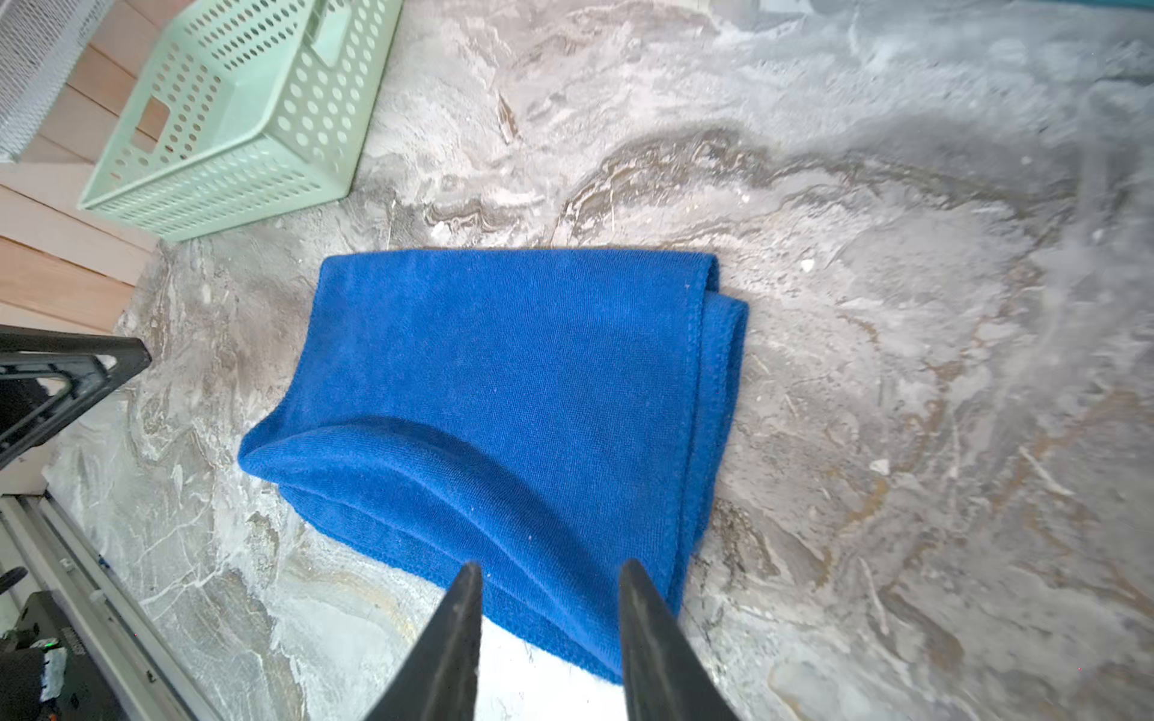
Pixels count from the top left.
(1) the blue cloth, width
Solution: Approx. 18.8 centimetres.
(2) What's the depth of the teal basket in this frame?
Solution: Approx. 52.7 centimetres.
